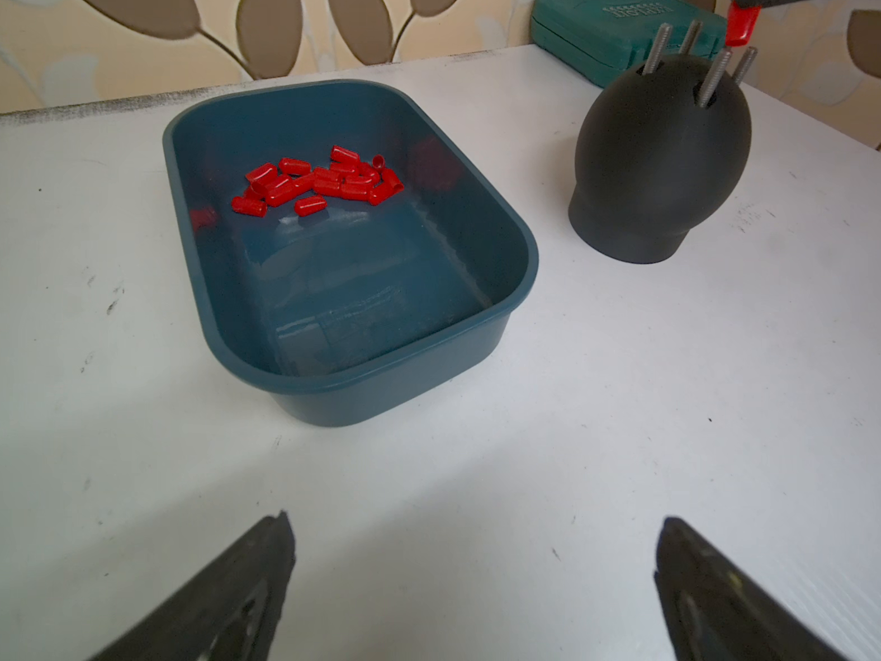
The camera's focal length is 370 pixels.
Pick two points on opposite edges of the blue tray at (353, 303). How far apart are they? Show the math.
Physical size ≈ 16.5 cm
Edges: (191, 282), (511, 208)
Apparent size = sqrt((511 - 191)^2 + (282 - 208)^2) = 328 px
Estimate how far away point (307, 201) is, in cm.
29.2
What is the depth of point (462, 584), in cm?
16.8
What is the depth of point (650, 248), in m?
0.287
